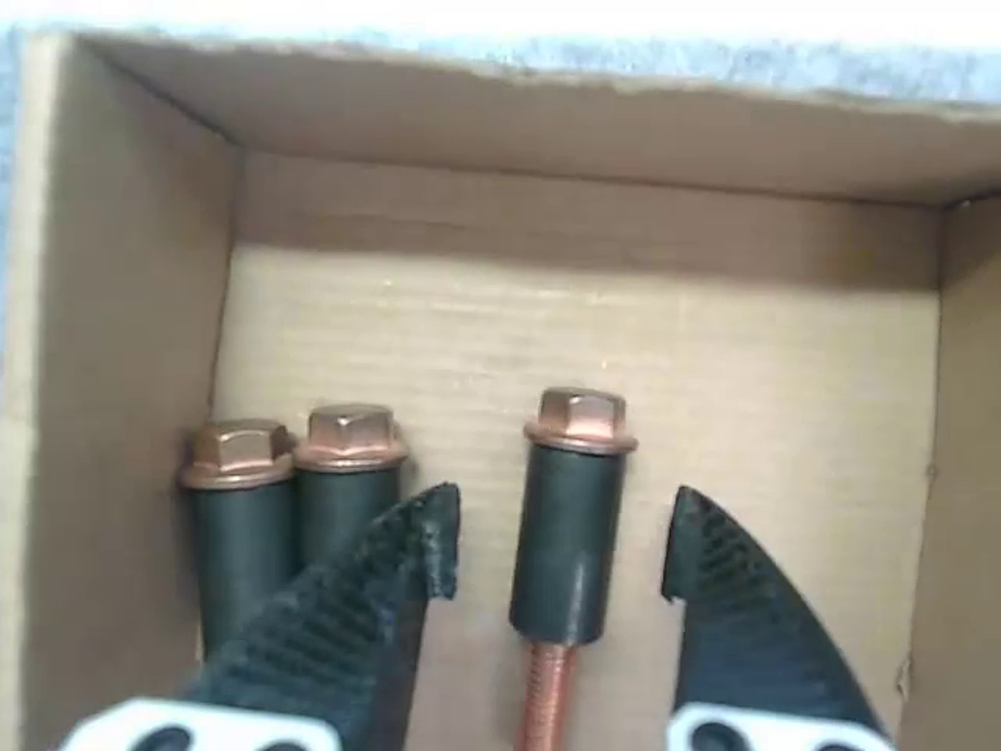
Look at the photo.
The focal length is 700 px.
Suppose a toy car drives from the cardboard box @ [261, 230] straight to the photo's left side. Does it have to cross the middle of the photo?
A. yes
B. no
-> B
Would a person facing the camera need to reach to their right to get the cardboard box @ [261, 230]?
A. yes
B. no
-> A
